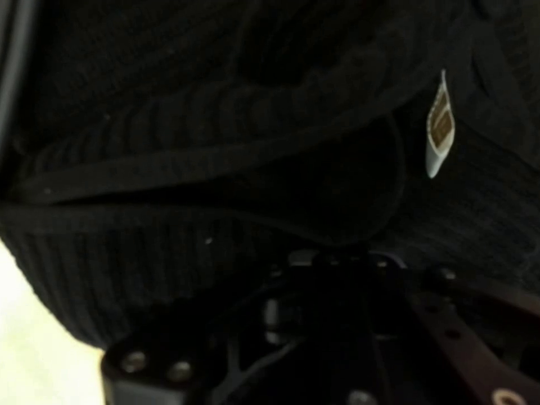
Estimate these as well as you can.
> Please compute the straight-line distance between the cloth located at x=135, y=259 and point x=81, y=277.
Best guess: 1.7 cm.
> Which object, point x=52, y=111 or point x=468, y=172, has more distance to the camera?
Farther: point x=468, y=172
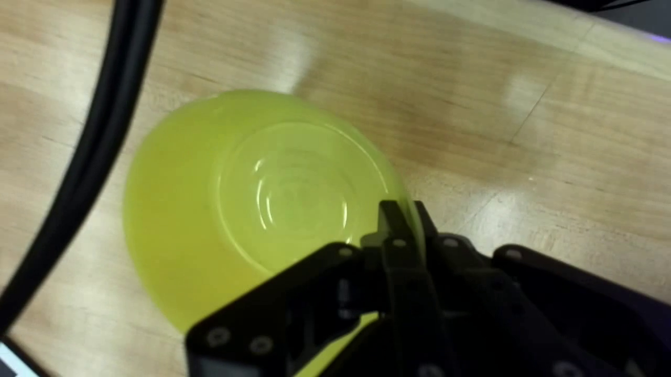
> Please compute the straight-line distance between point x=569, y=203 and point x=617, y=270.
Best guess: 4.9 cm.
